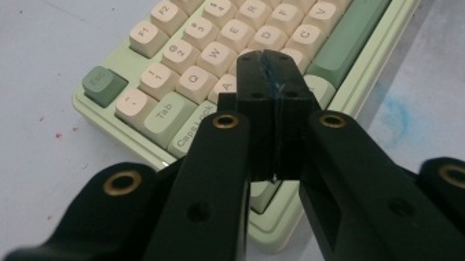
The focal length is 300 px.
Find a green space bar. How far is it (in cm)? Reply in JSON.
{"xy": [330, 66], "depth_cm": 14.8}
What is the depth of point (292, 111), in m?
0.084
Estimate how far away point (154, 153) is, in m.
0.146
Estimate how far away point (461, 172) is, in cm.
6.1
